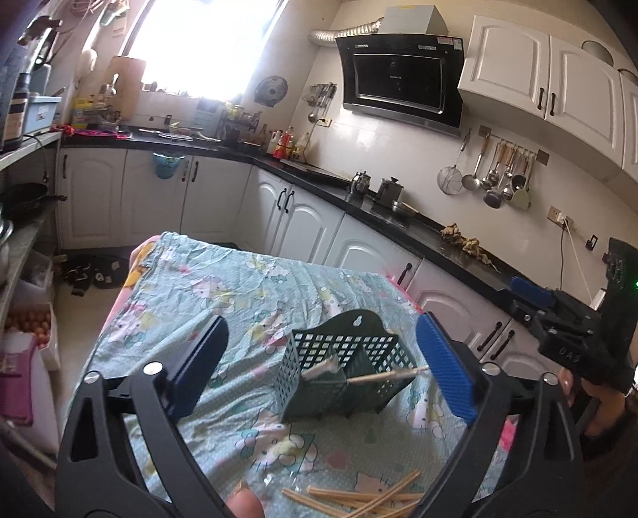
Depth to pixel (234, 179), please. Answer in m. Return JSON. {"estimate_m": 1.5}
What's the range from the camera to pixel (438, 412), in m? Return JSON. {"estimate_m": 0.4}
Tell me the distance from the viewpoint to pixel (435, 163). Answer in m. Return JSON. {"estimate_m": 1.2}
